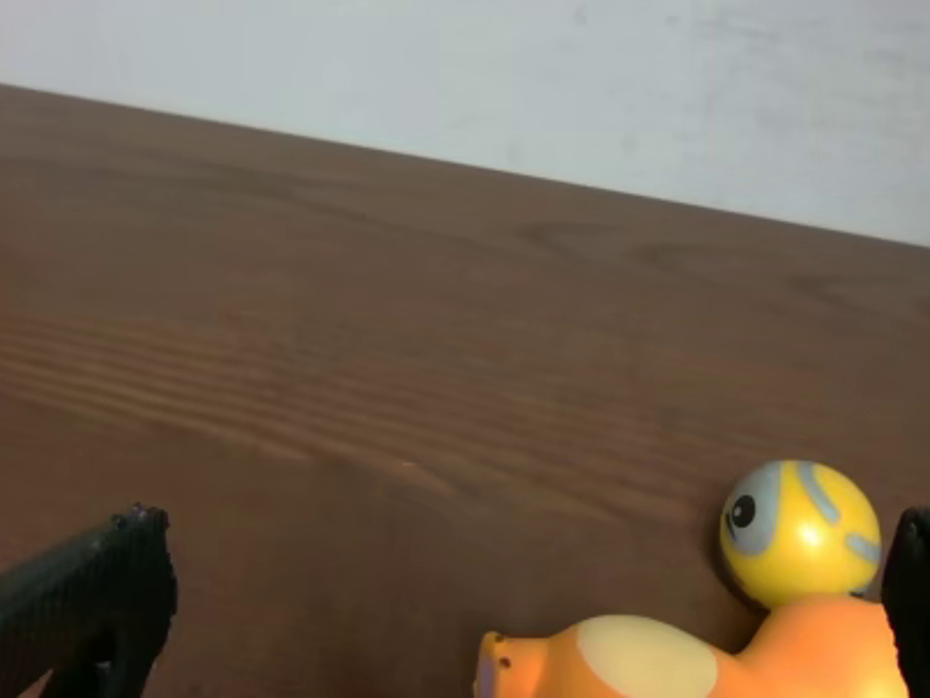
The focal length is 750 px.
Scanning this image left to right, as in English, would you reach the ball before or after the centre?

After

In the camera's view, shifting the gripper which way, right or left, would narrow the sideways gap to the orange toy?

Right

